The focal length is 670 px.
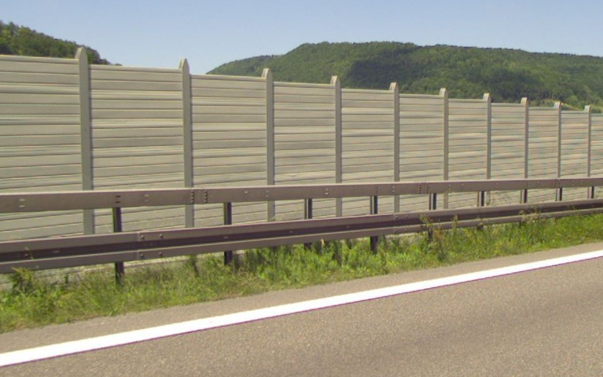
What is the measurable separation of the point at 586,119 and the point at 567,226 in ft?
39.3

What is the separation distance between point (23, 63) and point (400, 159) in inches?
369

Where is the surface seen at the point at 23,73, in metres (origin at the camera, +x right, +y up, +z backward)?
(-4.57, 1.83, -11.05)

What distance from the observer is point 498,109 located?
19536mm

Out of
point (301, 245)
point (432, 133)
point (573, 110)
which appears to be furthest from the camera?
point (573, 110)

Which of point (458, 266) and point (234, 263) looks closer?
point (234, 263)

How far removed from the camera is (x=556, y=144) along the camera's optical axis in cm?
2171

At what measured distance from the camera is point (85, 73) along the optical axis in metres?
11.7

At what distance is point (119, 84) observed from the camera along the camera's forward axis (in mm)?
12096

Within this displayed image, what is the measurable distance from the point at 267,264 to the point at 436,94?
1079cm

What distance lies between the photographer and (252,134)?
14.0m

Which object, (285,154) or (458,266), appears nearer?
(458,266)

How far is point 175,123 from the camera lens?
12.9 meters

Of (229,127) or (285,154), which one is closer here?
(229,127)

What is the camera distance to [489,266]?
9527mm

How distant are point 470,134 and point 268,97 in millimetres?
7140

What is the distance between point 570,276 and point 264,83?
761 cm

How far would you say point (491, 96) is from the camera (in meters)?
19.2

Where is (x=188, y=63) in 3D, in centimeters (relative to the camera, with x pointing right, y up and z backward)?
(-218, 234, -1292)

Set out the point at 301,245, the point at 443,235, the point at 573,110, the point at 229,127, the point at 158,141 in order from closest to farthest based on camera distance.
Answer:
the point at 301,245 < the point at 443,235 < the point at 158,141 < the point at 229,127 < the point at 573,110

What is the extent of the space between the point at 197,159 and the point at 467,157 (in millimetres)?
8610

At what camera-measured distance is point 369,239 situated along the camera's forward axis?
34.1ft

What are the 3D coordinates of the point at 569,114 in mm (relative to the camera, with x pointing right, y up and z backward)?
(8978, 2384, -22130)
